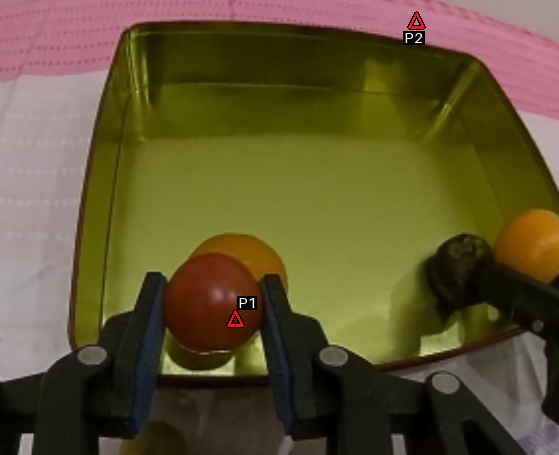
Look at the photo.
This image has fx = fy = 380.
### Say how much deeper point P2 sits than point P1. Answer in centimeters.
21.6 centimetres

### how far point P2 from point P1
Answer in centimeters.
34.8 centimetres

